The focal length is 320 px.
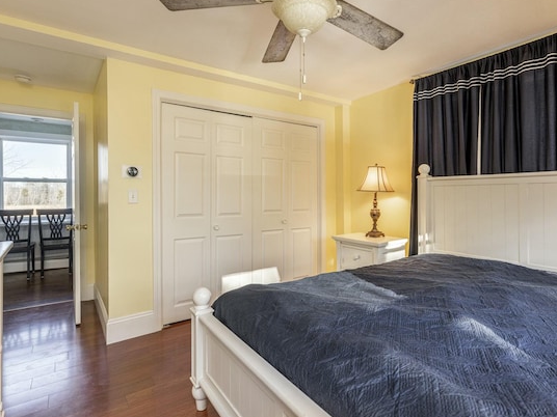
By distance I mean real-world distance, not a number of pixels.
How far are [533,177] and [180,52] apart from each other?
8.96 ft

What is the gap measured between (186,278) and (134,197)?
85 centimetres

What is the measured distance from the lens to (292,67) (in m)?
2.82

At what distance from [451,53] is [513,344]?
234 centimetres

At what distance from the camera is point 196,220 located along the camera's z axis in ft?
9.83

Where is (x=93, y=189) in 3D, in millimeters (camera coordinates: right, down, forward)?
(-2028, -213, 3618)

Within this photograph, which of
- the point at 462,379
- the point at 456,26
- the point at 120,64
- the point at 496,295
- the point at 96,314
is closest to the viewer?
the point at 462,379

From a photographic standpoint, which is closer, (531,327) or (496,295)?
(531,327)

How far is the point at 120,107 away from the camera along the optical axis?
260 centimetres

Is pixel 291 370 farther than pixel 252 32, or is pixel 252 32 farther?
pixel 252 32

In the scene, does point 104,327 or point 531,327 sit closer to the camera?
point 531,327

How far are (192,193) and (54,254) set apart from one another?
12.0 feet

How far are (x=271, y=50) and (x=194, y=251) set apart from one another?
6.13 ft

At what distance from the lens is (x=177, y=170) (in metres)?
2.89

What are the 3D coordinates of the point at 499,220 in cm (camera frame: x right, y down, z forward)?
(158, 8, 223)

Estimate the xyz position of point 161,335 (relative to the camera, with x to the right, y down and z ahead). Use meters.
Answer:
(-0.96, 1.05, 2.71)

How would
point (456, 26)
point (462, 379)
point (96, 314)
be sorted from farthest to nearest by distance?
point (96, 314) > point (456, 26) > point (462, 379)

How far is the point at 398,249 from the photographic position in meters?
2.93

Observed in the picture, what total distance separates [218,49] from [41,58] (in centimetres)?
148

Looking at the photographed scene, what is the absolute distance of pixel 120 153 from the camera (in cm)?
260

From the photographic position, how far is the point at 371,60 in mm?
2628

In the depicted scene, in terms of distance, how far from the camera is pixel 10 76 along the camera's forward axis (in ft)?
10.1

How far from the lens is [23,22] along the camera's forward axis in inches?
83.4
